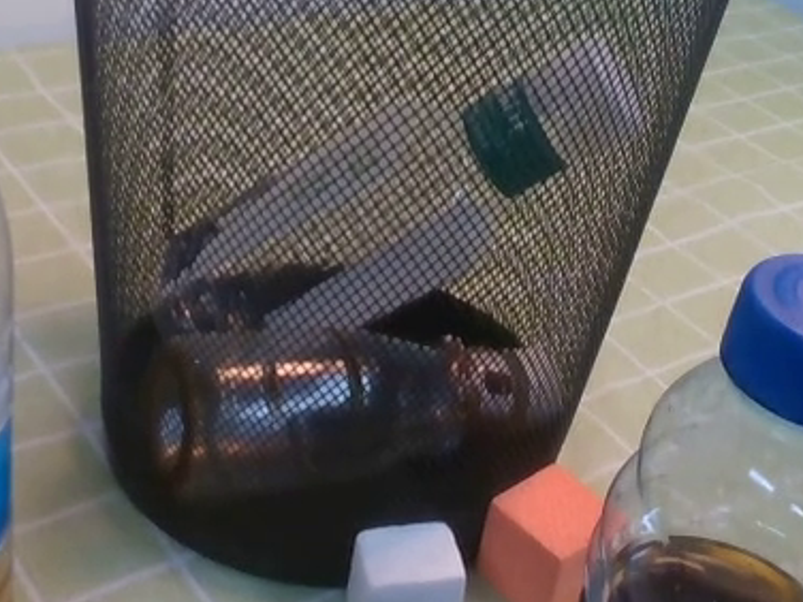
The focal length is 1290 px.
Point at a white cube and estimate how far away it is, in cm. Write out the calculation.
Location: (408, 579)
Edge pixels: (349, 589), (464, 589)
Span in the image = 464 − 349 = 115 px
True span ≈ 3.8 cm
Distance from the camera = focal length × true span ÷ span in the image = 1290 × 3.8 ÷ 115 = 42.6 cm
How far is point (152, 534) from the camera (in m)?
0.465
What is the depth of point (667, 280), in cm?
65.3
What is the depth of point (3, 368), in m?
0.339
